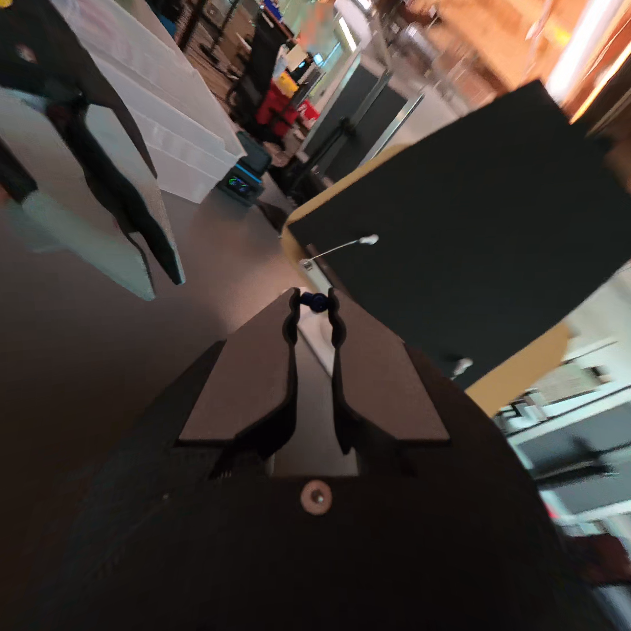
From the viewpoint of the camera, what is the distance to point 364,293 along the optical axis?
324mm

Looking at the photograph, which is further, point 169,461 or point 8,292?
point 8,292

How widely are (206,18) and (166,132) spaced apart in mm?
7036

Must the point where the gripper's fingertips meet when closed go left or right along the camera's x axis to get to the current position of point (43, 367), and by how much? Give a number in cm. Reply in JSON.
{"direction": "left", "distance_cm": 16.7}

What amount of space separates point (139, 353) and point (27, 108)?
153 mm

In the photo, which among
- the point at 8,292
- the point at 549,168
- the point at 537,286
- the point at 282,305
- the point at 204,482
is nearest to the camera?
the point at 204,482

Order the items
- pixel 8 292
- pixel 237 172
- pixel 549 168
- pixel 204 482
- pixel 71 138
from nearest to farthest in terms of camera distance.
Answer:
1. pixel 204 482
2. pixel 71 138
3. pixel 8 292
4. pixel 549 168
5. pixel 237 172

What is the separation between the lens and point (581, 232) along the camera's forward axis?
0.345m

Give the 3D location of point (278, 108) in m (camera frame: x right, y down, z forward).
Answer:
(-0.304, -1.696, 2.174)

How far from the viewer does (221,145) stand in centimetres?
32.1

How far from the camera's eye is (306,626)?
3.6 cm

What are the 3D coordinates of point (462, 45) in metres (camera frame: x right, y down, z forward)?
(2.498, -4.569, 4.486)

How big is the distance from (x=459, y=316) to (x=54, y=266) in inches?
15.45

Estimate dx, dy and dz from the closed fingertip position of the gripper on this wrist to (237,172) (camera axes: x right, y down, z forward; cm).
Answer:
(-13.3, -23.0, 29.8)

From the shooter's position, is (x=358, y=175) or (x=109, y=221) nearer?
(x=109, y=221)

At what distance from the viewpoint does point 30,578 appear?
11.8 centimetres

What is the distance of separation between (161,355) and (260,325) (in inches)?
6.35

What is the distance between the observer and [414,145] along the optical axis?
1.147 ft

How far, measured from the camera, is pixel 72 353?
0.177 metres

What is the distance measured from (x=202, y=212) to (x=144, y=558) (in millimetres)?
417

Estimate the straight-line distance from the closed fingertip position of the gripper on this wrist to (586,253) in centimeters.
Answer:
40.0

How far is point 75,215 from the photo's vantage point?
11.8cm

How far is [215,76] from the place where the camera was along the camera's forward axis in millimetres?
4073

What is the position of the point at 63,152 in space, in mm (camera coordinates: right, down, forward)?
(-115, -74, 121)

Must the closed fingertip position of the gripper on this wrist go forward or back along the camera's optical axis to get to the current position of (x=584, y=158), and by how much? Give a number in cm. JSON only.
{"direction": "forward", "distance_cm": 21.5}
